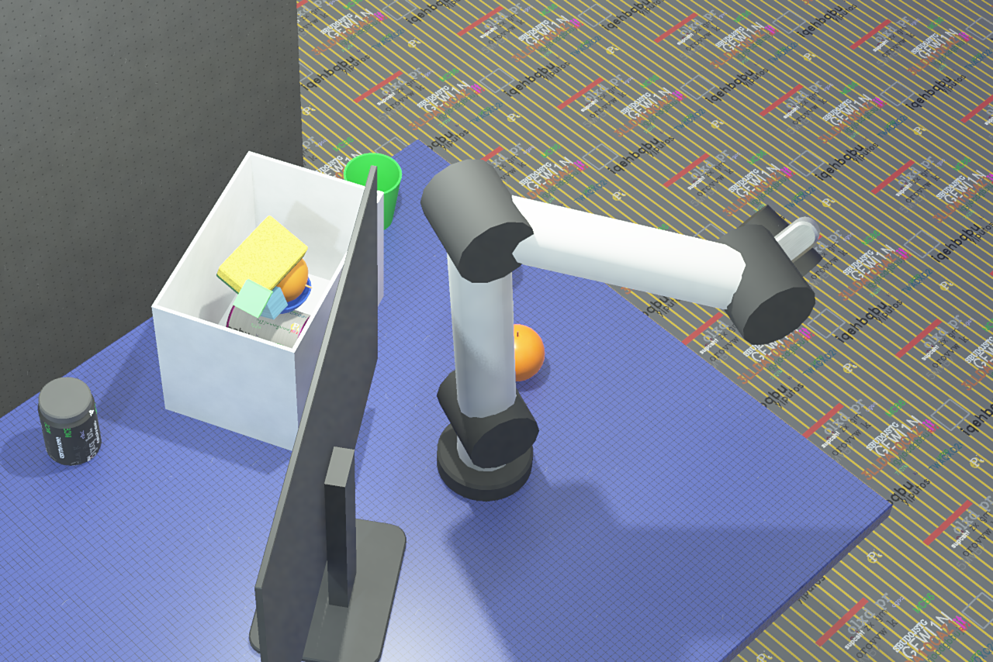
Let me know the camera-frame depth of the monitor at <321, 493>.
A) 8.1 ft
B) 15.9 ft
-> A)
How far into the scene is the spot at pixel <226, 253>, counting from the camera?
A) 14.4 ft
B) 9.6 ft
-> B)
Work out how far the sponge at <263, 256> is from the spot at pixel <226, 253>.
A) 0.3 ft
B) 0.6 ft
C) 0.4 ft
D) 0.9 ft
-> C)
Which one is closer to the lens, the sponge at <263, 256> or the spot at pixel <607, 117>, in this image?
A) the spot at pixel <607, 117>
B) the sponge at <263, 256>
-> B)
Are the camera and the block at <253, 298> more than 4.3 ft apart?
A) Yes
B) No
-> A)
